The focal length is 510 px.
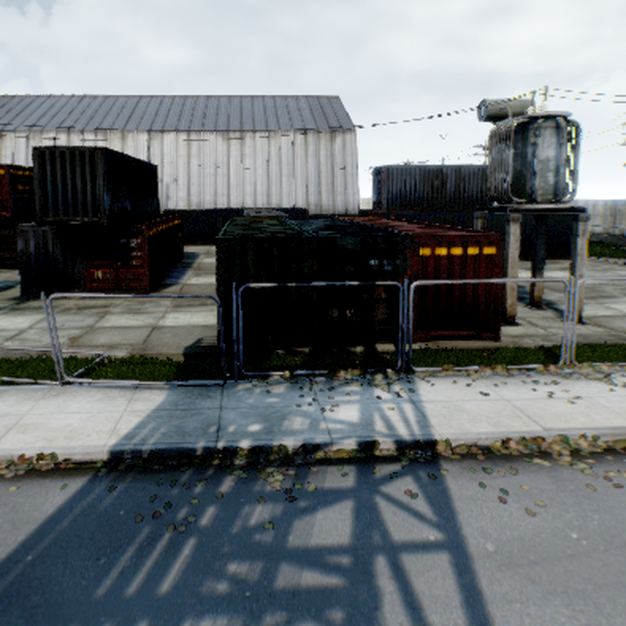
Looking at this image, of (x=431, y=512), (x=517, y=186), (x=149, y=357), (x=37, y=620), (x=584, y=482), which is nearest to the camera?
(x=37, y=620)

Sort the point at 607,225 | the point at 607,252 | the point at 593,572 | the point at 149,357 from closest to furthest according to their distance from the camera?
the point at 593,572
the point at 149,357
the point at 607,252
the point at 607,225

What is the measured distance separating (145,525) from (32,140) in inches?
2234

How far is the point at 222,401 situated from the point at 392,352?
550cm

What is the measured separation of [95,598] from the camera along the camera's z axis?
18.5ft

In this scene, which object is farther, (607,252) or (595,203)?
(595,203)

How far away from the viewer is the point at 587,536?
701 cm

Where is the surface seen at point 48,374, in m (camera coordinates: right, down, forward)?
(-6.16, 1.39, 11.52)

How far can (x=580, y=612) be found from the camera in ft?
19.1

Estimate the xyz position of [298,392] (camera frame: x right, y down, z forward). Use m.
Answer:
(-0.34, 1.59, 10.85)

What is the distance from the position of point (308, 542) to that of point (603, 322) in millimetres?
14131

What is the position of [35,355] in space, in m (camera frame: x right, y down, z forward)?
(-7.24, 1.08, 12.86)

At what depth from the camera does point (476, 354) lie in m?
13.5

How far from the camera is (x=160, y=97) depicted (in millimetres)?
61688

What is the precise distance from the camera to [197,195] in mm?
53462

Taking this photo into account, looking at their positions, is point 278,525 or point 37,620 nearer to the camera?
point 37,620

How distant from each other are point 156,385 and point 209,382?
116 cm

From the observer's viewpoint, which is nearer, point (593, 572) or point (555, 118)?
point (593, 572)

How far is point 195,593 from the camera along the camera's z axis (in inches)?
228

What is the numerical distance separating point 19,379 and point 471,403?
9.68 meters

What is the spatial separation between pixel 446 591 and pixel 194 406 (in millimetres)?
5642

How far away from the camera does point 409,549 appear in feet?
21.8

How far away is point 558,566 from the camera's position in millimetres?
6461
